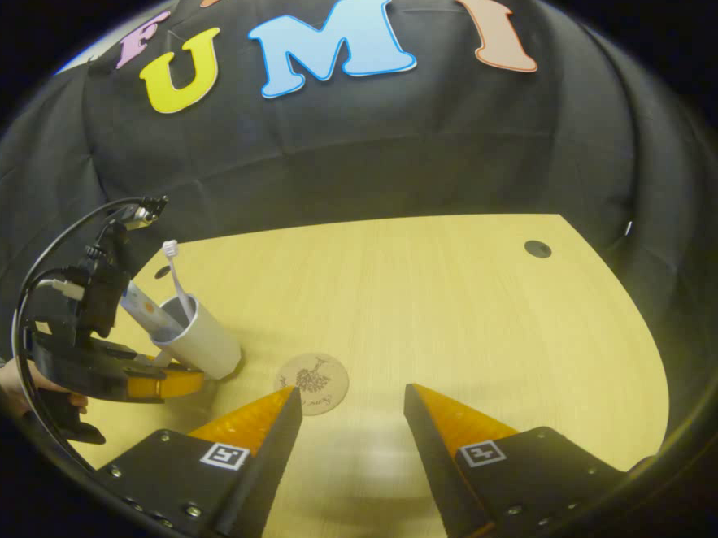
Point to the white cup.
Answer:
(204, 348)

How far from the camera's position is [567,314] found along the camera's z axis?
275mm

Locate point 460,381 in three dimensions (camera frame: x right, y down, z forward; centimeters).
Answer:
(11.0, 13.6, 24.1)

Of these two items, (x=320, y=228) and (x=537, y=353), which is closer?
(x=537, y=353)

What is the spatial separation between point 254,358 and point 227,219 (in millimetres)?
534

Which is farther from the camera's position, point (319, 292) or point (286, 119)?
point (286, 119)

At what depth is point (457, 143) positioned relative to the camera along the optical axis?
1.484 feet

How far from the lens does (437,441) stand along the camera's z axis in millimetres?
84

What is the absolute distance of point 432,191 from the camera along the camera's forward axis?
1.751ft

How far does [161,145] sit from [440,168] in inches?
30.56

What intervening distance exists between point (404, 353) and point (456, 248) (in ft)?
0.79

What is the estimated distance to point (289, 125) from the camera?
0.49 meters

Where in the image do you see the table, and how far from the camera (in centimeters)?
(442, 301), 33.9 centimeters

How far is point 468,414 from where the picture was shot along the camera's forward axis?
0.10 meters

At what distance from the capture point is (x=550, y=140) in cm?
38.6

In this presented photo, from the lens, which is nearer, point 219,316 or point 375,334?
point 375,334

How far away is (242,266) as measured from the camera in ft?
1.57

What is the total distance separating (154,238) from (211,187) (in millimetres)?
346

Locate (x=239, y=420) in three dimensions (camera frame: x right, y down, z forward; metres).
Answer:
(-0.057, 0.082, 0.095)

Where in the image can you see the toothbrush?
[171, 249]

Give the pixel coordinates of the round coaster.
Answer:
[311, 381]
